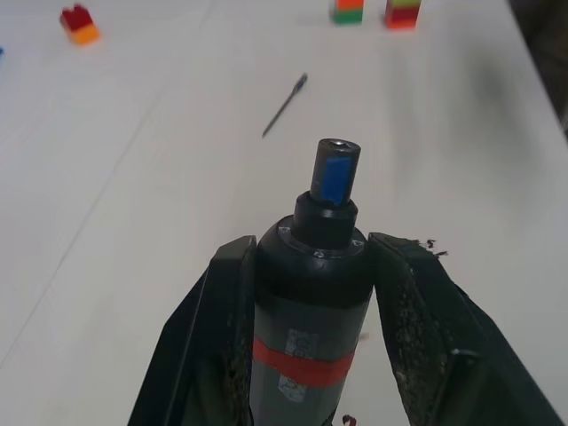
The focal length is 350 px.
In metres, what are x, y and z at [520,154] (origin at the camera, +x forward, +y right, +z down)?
(0.295, 0.199, -0.051)

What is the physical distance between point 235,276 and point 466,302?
45 mm

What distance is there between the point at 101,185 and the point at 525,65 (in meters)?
0.444

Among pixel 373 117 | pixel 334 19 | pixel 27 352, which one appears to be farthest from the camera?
pixel 334 19

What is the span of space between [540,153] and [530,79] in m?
0.110

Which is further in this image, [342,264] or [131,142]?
[131,142]

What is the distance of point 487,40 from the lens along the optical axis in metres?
0.401

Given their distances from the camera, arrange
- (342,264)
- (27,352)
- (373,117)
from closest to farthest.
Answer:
(342,264) < (27,352) < (373,117)

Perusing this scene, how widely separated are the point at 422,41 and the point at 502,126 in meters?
0.158

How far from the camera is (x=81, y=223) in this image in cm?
29.7

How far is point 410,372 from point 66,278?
273 mm

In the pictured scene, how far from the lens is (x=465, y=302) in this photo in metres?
0.065

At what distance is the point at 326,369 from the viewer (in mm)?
99

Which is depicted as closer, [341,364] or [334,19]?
[341,364]

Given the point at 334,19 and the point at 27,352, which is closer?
the point at 27,352

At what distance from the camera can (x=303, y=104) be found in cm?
35.4

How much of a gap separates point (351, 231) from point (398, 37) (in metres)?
0.408

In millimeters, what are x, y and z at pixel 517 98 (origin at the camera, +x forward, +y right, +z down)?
(337, 226, -113)

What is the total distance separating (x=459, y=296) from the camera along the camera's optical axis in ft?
0.216

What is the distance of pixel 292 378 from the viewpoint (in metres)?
0.099

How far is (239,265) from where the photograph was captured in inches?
3.03

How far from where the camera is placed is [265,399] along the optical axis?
10.8 cm

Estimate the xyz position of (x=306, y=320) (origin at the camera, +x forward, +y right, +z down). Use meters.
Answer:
(0.089, 0.006, 0.027)
